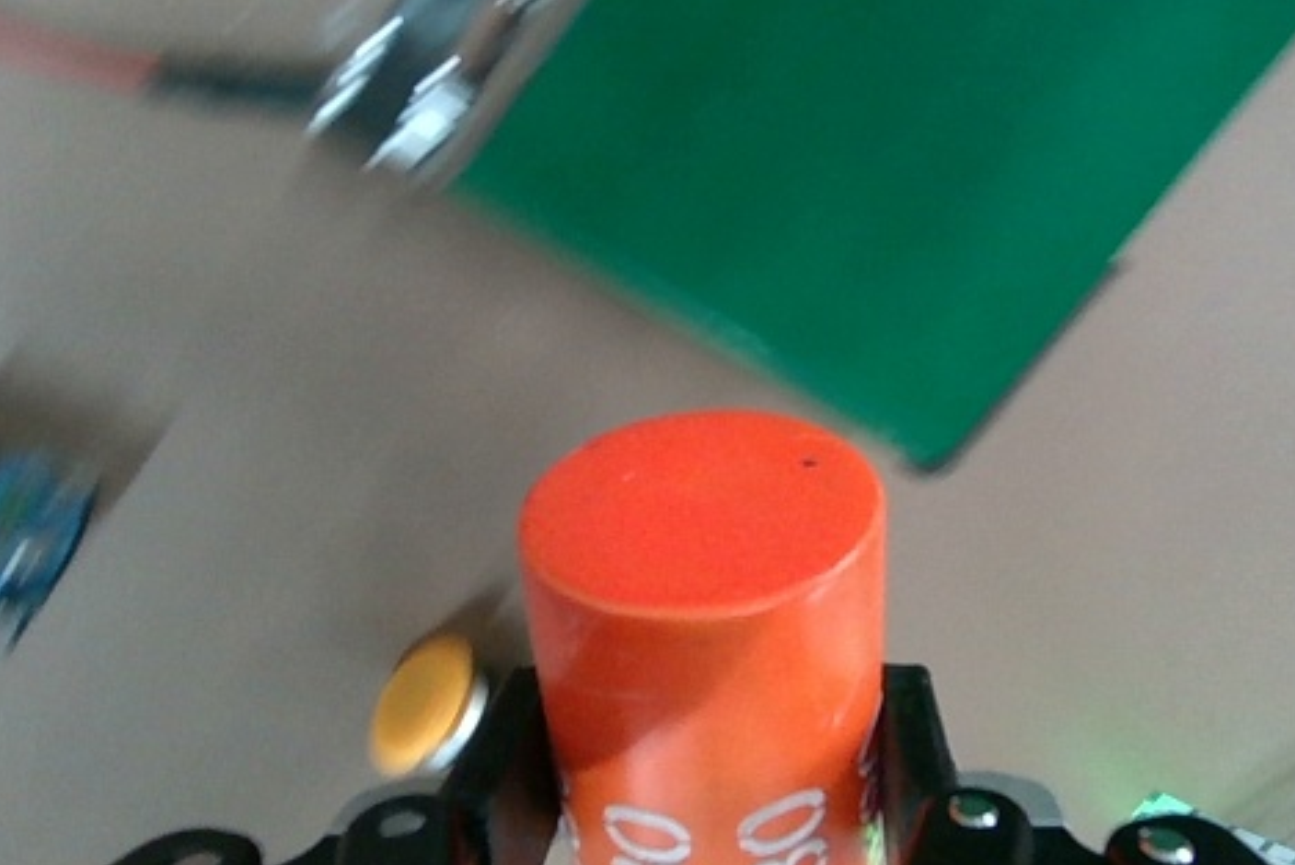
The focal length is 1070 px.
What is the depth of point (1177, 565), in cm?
45.3
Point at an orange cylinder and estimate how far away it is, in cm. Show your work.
Position in the image: (702, 548)
Endpoints: (542, 690), (879, 690)
Apparent size = 879 − 542 = 337 px
Actual size ≈ 4.0 cm
Depth = focal length × actual size / apparent size = 1070 × 4.0 / 337 = 12.7 cm
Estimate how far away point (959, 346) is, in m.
0.275
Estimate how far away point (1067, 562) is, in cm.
42.9
